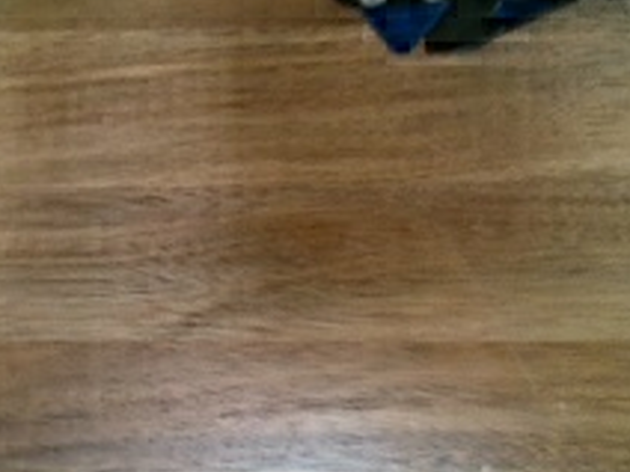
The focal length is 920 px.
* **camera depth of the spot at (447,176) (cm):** 24.6
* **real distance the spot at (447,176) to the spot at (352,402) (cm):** 6.5
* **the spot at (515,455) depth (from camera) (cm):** 23.4
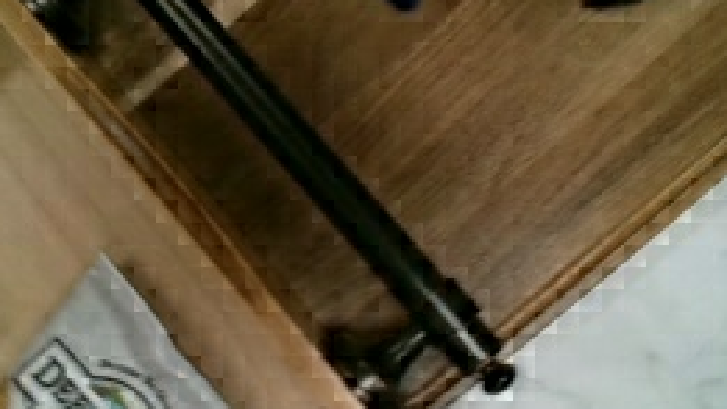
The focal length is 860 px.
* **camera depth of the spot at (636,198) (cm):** 42.8
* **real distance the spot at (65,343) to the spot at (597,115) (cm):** 28.0
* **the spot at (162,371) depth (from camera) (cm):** 39.6
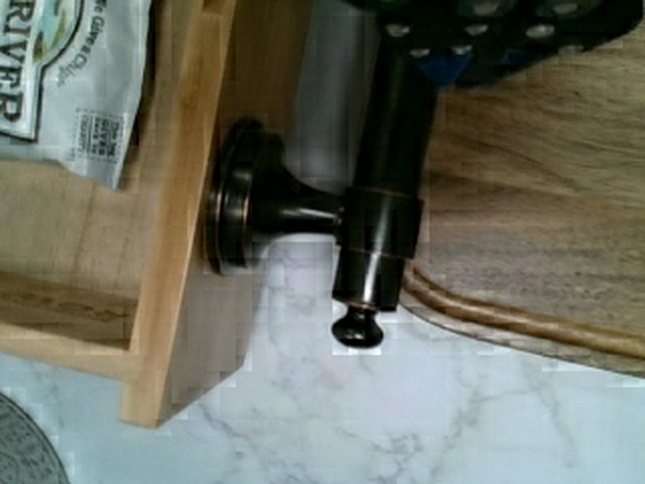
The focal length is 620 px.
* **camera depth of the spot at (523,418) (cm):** 26.7
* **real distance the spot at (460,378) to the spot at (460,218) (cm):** 7.1
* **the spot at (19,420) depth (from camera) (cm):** 29.6
